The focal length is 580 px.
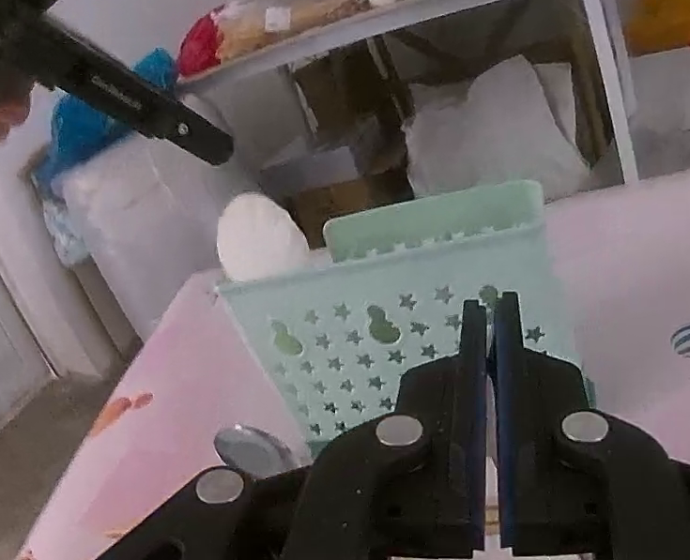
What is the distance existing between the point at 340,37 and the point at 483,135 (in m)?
0.606

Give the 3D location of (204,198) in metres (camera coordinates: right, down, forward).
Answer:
(-0.317, -0.170, 1.255)

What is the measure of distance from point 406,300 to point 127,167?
42.91 inches

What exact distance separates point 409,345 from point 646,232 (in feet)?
0.952

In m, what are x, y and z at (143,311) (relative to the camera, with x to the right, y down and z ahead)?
(-0.478, 0.088, 1.310)

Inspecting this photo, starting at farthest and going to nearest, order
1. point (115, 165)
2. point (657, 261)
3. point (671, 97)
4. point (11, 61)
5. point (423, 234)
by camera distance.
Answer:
1. point (671, 97)
2. point (115, 165)
3. point (657, 261)
4. point (423, 234)
5. point (11, 61)

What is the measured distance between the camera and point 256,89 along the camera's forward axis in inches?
86.59

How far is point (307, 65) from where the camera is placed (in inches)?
81.44

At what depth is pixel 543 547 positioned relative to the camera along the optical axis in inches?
2.81

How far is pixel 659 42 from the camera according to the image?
1680 millimetres

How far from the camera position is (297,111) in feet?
7.185

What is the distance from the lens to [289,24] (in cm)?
125.5

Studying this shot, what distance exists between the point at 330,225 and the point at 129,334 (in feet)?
5.645

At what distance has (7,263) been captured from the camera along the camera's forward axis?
1.767m

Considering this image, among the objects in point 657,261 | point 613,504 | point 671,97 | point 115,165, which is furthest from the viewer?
point 671,97

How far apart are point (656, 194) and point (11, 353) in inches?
80.74

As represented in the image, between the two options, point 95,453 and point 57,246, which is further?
point 57,246

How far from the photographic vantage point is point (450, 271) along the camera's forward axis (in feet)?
0.920

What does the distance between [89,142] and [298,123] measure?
45.15 inches

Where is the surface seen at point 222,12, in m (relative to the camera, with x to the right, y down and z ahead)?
(-0.328, -0.634, 1.301)

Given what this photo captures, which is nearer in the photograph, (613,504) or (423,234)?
(613,504)

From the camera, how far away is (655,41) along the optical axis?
5.535 feet

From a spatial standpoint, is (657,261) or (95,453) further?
(95,453)
